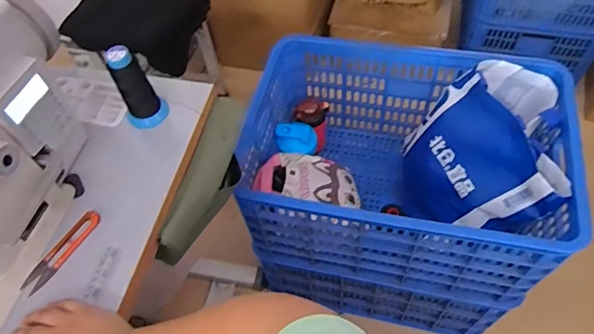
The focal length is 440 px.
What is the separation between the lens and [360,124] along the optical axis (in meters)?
1.132

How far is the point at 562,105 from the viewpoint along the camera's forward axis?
0.831 m

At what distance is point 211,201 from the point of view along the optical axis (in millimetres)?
633

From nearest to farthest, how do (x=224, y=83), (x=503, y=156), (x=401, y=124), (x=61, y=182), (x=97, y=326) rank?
1. (x=97, y=326)
2. (x=61, y=182)
3. (x=503, y=156)
4. (x=401, y=124)
5. (x=224, y=83)

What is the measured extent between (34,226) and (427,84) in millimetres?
785

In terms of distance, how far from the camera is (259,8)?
4.840 ft

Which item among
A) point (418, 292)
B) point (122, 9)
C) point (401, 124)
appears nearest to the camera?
point (418, 292)

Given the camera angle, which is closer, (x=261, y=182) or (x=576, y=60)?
(x=261, y=182)

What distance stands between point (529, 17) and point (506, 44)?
0.351ft

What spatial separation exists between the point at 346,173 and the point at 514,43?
0.828 m

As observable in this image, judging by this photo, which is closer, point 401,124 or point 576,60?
point 401,124

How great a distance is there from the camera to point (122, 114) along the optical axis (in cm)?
66.2

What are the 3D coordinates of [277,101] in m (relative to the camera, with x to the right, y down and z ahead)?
(-0.044, -0.148, 0.998)

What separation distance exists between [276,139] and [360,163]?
25.5cm

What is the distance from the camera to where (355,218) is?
74.4cm

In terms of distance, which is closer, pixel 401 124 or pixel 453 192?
pixel 453 192

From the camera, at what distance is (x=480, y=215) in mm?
855

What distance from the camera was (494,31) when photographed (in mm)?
1414

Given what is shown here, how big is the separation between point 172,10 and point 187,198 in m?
0.742

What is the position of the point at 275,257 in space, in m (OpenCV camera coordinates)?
(-0.048, 0.199, 0.978)

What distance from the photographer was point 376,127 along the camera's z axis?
1126 millimetres

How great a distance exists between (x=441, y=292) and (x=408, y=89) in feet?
1.474

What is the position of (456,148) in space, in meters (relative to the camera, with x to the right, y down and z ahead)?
(0.317, -0.037, 0.878)
